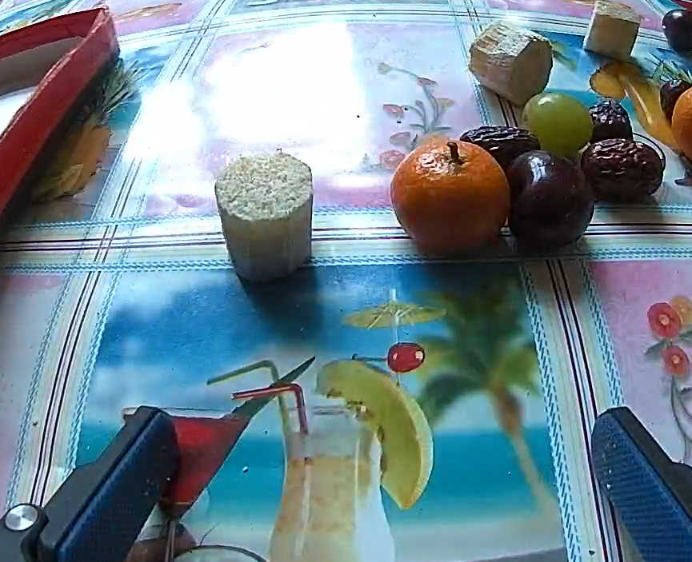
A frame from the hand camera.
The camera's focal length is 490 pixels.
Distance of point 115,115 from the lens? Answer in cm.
20.0 cm
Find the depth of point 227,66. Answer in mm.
214 mm
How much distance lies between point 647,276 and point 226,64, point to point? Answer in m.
0.200 m
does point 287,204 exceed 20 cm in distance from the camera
no
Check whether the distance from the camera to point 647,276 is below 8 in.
yes
